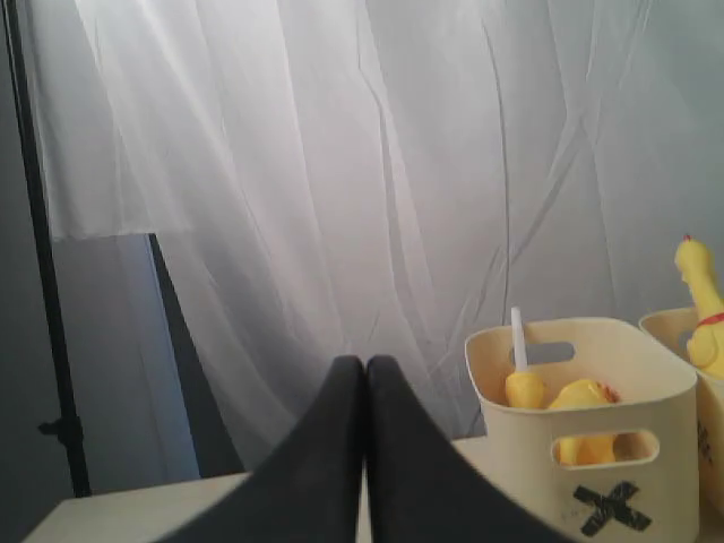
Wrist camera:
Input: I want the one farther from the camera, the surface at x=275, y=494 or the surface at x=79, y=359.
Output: the surface at x=79, y=359
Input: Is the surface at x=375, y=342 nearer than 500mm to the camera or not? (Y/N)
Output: N
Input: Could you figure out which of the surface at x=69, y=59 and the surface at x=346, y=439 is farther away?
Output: the surface at x=69, y=59
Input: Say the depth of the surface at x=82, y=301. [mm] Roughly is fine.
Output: 1045mm
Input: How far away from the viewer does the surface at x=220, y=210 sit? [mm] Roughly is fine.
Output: 874mm
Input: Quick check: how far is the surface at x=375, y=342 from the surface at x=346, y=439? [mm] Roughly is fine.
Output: 786mm
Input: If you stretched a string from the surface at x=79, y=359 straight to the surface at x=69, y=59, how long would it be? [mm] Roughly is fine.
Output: 540mm
